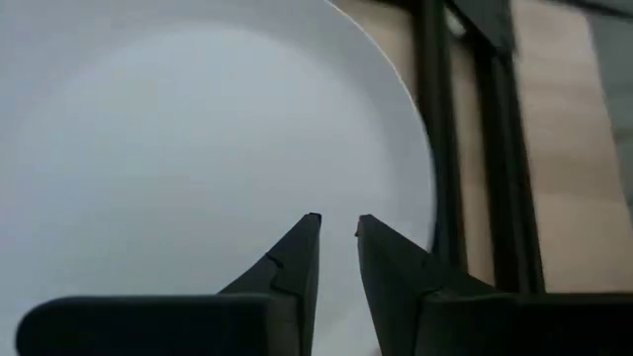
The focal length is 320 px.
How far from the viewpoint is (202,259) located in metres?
0.181

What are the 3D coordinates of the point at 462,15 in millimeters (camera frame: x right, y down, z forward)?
(110, -121, 239)

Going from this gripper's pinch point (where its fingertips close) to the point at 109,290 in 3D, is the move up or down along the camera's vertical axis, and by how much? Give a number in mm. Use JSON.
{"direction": "down", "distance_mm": 41}

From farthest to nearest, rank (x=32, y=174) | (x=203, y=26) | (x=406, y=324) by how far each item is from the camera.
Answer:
(x=203, y=26)
(x=32, y=174)
(x=406, y=324)

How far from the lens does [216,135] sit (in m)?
0.198

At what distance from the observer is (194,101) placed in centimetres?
20.1

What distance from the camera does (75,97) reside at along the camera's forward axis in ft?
0.613

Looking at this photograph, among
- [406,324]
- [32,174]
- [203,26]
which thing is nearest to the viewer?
[406,324]

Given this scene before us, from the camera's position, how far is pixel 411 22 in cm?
24.6

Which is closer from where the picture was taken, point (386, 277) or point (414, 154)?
point (386, 277)

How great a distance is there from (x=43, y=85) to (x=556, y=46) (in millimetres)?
379

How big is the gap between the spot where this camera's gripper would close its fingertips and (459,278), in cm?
4.8

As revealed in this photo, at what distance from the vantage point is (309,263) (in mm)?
71

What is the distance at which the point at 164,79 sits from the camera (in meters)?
0.201

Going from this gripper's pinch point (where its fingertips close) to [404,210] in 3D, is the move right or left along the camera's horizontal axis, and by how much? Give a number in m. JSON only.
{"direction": "right", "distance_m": 0.047}

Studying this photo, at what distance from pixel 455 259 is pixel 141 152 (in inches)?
7.74

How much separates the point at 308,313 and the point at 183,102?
0.171 metres

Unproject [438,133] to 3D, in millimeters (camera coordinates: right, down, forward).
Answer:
(83, -29, 216)

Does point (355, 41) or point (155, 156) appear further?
point (355, 41)

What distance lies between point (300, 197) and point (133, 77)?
0.127 m

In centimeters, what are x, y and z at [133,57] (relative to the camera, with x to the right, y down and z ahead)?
(-11.4, -7.4, 20.0)

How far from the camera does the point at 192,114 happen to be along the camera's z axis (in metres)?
0.199

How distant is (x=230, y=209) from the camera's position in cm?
19.1

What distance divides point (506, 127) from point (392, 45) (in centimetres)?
10.1

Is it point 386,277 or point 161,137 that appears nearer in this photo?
point 386,277

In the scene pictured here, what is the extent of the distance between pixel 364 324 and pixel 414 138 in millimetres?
123

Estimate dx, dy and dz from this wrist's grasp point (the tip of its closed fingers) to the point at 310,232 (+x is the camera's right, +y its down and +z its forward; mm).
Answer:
(-12, -3, -21)
